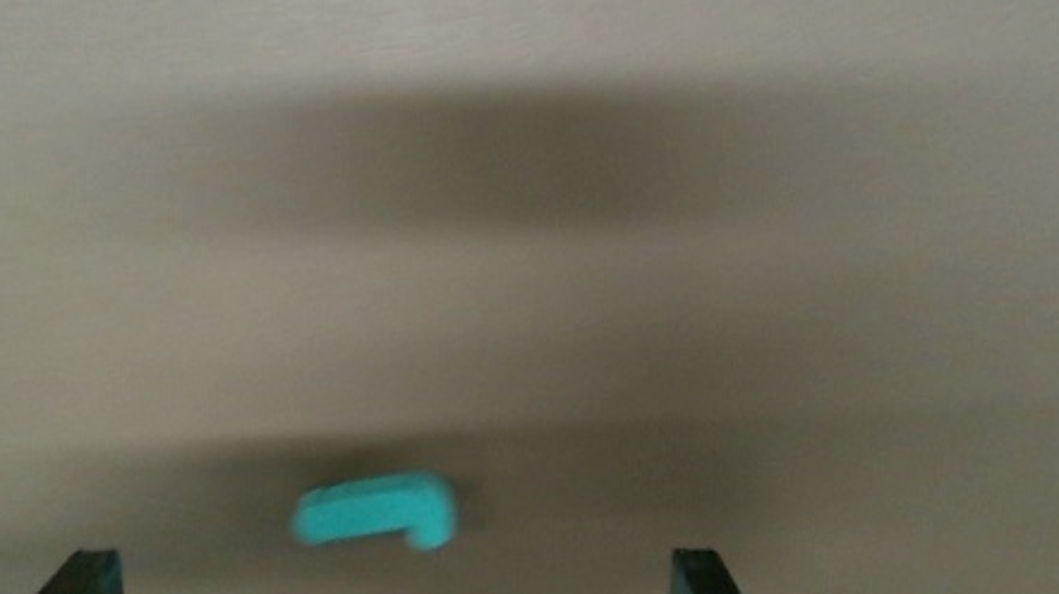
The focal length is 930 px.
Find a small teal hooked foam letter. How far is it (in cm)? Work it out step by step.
Position in the image: (377, 511)
Opposite edges: (295, 511), (456, 511)
Apparent size = 456 - 295 = 161 px
Physical size: about 3.5 cm
Depth = focal length * physical size / apparent size = 930 * 3.5 / 161 = 20.2 cm
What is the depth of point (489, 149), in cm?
19.2
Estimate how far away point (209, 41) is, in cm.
18.8
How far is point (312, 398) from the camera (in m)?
0.205
